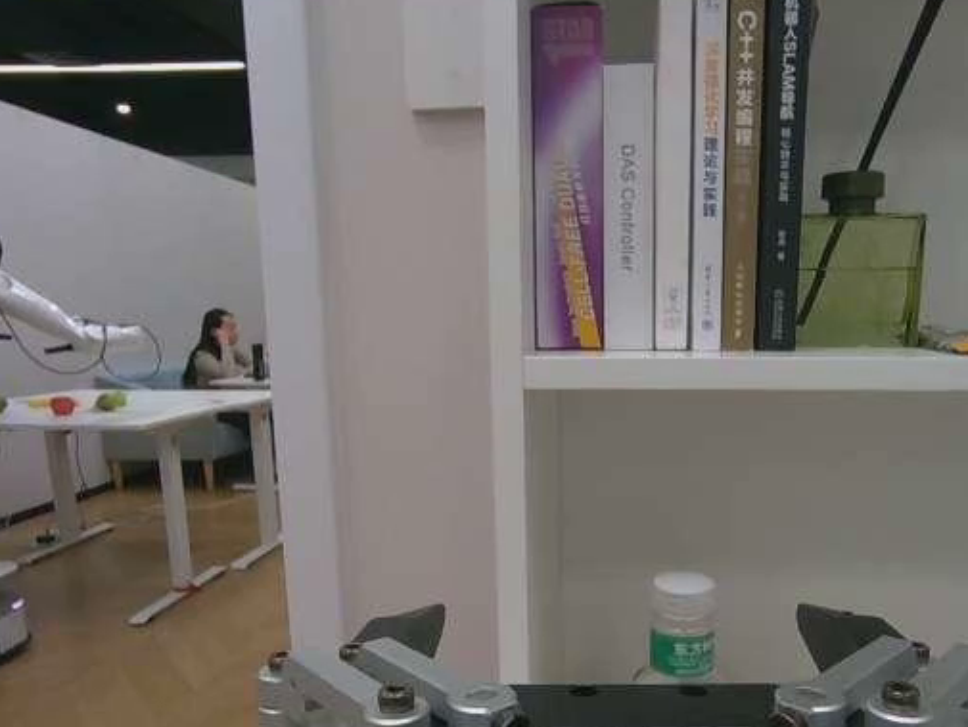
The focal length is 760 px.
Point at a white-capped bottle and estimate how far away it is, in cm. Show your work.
Pixel: (685, 597)
Edge pixels: (650, 628), (714, 628)
Apparent size = 714 - 650 = 64 px
Physical size ~ 3.9 cm
Distance = focal length * physical size / apparent size = 760 * 3.9 / 64 = 46.3 cm
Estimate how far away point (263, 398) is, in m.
3.432
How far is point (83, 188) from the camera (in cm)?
410.5
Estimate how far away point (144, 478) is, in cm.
465.6
